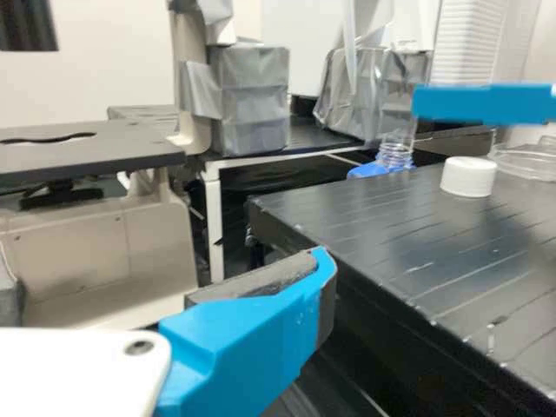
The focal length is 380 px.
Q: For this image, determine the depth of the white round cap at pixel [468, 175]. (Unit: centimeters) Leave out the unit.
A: 31.1
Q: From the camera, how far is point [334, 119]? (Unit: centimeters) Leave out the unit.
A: 54.8
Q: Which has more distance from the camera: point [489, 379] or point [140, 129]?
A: point [140, 129]
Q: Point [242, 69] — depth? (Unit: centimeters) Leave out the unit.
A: 38.8
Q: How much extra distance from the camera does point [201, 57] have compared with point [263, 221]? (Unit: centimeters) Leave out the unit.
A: 9.0
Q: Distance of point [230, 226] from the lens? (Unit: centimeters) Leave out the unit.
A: 61.3
